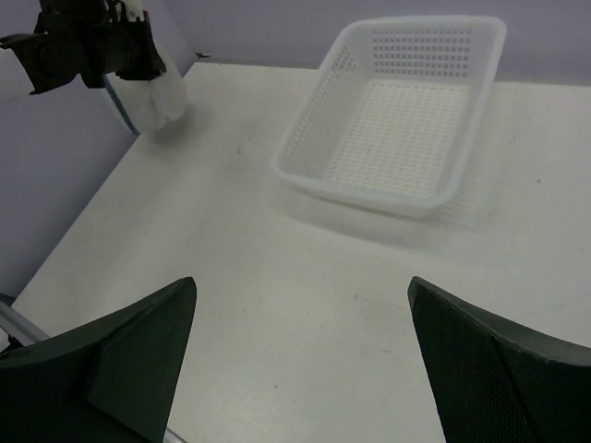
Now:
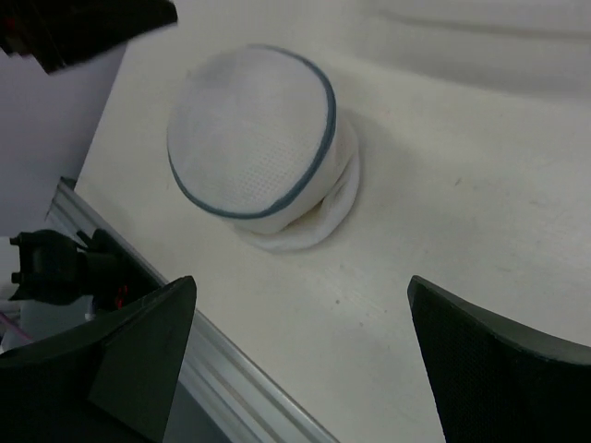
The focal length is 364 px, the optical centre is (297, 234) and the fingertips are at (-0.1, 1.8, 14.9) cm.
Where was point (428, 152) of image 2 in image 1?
[335, 277]
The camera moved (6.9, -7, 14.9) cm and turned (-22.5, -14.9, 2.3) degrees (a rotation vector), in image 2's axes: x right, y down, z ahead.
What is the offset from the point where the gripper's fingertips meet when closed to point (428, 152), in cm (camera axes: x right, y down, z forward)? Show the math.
In image 1: (335, 277)
Lens distortion: small
With the camera's turn undone = (335, 277) rotated by (22.5, 14.9, -2.3) degrees = (439, 125)
Disparity in y = 125 − 152 = -27 px
Pixels from centre = 125 − 234 = -109 px
Depth = (focal length × move down − pixels from centre × move ahead) ÷ disparity = (364 × (-7) − (-109) × 14.9) ÷ (-27) = (-2548 − (-1624.1)) ÷ (-27) = -923.9 ÷ (-27) = 34.2 cm
Right of the camera ≈ 12.4 cm
Down from the camera ≈ -7.9 cm
Offset = (right, down, depth) − fingertips = (12.4, -7.9, 34.2) − (-0.1, 1.8, 14.9) = (12.5, -9.7, 19.3) cm
If I closed now, would that point be between the fingertips? no
